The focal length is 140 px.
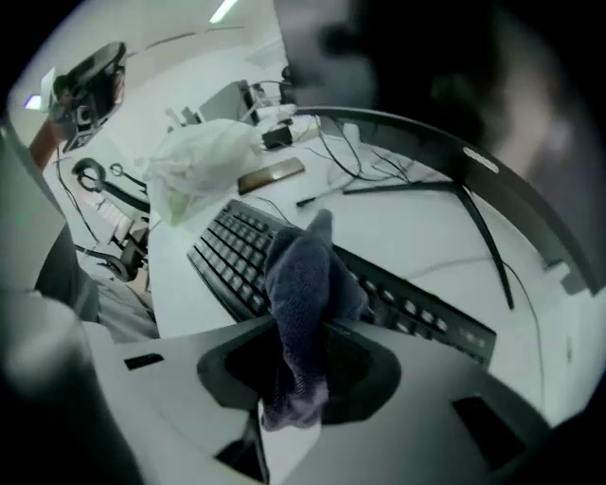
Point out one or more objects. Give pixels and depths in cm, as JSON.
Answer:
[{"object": "cloth", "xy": [301, 276], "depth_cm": 9.1}, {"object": "keyboard", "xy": [231, 253], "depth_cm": 18.1}]

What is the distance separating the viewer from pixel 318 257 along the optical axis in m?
0.094

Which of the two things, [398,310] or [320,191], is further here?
[320,191]

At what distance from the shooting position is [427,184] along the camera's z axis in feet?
0.590

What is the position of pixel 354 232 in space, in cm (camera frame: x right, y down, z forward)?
(6.8, -1.5, 18.7)

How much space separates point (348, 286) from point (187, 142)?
0.398 metres

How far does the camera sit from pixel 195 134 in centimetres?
22.6

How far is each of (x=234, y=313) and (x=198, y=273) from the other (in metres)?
0.094

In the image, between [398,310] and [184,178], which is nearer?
[398,310]

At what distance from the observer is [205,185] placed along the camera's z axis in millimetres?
268

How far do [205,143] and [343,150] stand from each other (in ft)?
1.016

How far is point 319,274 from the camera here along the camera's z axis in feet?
0.302

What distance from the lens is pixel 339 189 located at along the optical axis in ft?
0.767

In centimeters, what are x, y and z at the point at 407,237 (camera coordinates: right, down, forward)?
(13.8, -0.8, 16.6)

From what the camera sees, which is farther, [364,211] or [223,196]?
[223,196]

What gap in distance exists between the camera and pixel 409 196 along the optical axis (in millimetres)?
199

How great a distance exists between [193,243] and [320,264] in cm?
26.5

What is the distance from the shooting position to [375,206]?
0.201 m
